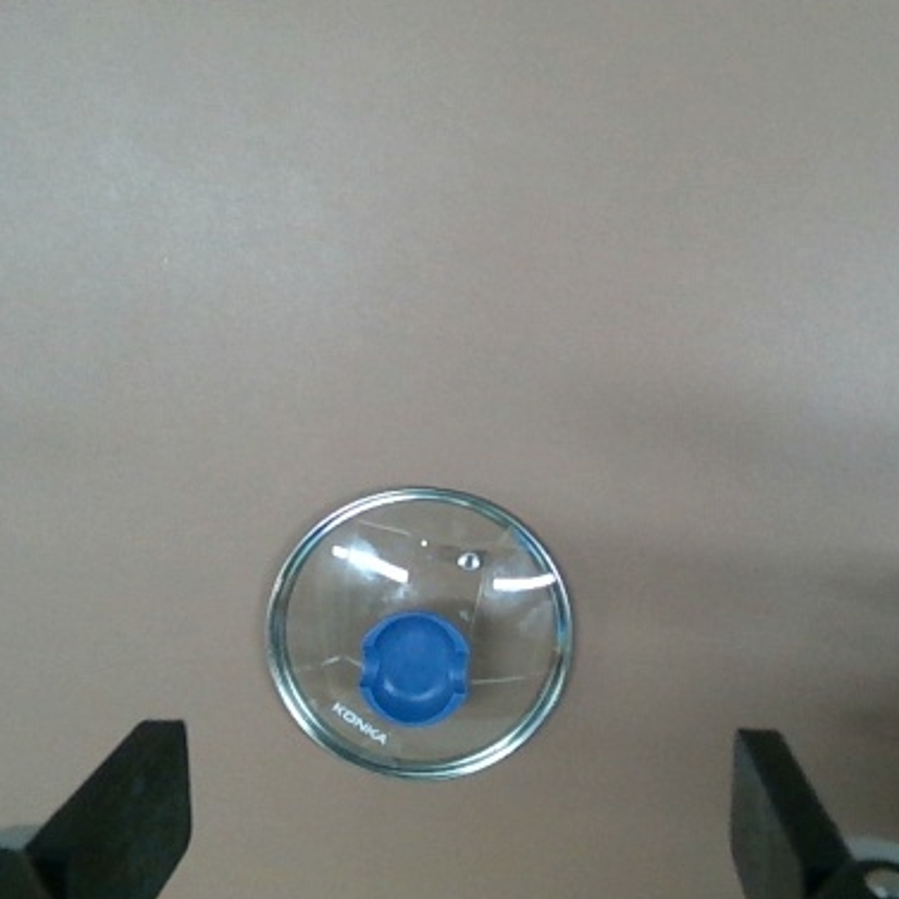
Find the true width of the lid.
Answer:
Looks like 0.172 metres.
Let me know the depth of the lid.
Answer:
Approximately 0.479 metres.
